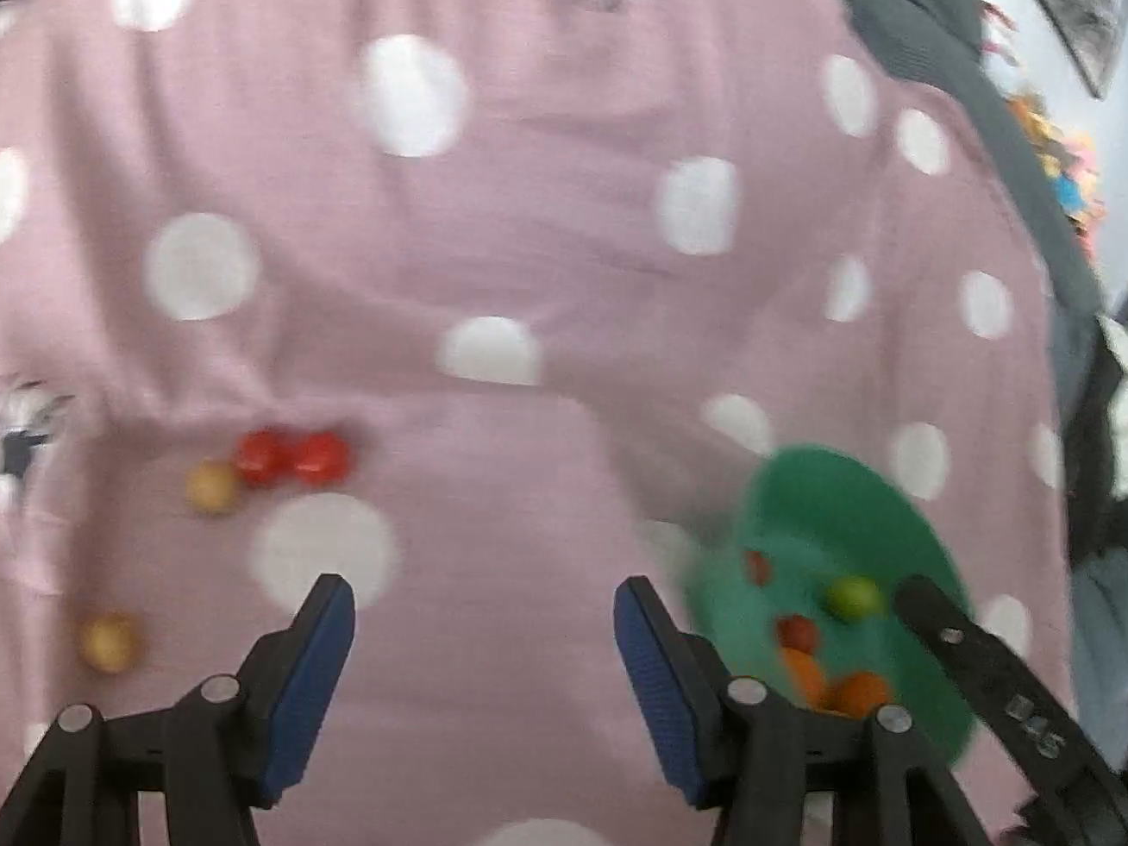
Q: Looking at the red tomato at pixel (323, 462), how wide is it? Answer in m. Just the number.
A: 0.031
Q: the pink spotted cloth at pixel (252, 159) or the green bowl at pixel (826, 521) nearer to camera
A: pink spotted cloth
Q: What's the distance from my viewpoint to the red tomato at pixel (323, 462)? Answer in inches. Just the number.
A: 10.2
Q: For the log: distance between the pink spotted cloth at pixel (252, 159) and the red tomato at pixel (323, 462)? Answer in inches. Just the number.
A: 7.3
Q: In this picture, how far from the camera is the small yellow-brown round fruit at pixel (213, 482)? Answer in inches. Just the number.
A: 9.1
